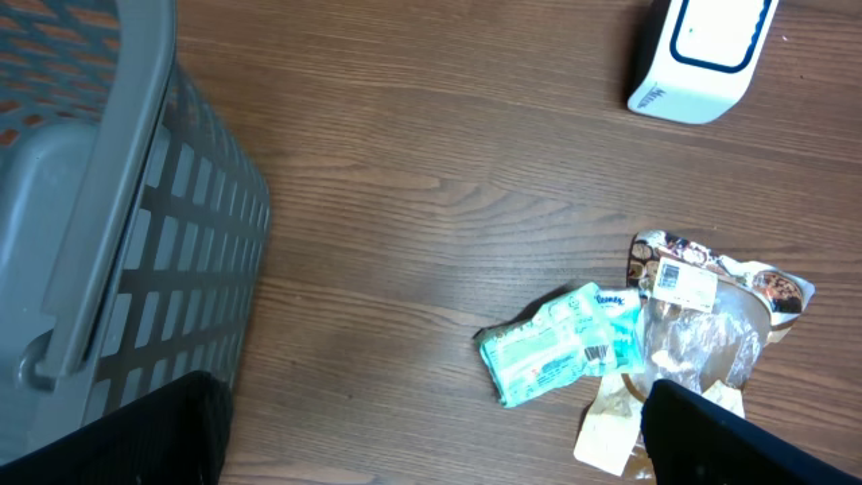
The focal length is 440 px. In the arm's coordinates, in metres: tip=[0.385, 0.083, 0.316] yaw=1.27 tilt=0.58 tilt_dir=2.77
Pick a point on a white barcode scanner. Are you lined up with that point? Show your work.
White barcode scanner: pixel (705, 34)
Where the gripper would land: (415, 319)
Offset right in the image ≈ 0.246 m
Offset up in the image ≈ 0.250 m
Image right, in the arm's axes = (cos(yaw), sin(yaw)) = (cos(1.27), sin(1.27)) = (0.296, 0.955)
Image up, in the arm's axes = (-sin(yaw), cos(yaw)) = (-0.955, 0.296)
Move = offset right · image right + offset up · image up = 0.246 · (0.296, 0.955) + 0.250 · (-0.955, 0.296) = (-0.166, 0.309) m
Goal = tip + move = (0.385, 0.083) + (-0.166, 0.309) = (0.219, 0.392) m
Distance to move = √((-0.166)² + 0.309²) = 0.351 m
Lined up (within 0.02 m)? 0.351 ≥ 0.02, so no
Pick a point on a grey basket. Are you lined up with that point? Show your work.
Grey basket: pixel (136, 194)
Where the gripper would land: (415, 319)
Offset right in the image ≈ -0.103 m
Offset up in the image ≈ 0.057 m
Image right, in the arm's axes = (cos(yaw), sin(yaw)) = (cos(1.27), sin(1.27)) = (0.296, 0.955)
Image up, in the arm's axes = (-sin(yaw), cos(yaw)) = (-0.955, 0.296)
Move = offset right · image right + offset up · image up = -0.103 · (0.296, 0.955) + 0.057 · (-0.955, 0.296) = (-0.085, -0.081) m
Goal = tip + move = (0.385, 0.083) + (-0.085, -0.081) = (0.300, 0.002) m
Distance to move = √((-0.085)² + (-0.081)²) = 0.117 m
Lined up (within 0.02 m)? 0.117 ≥ 0.02, so no
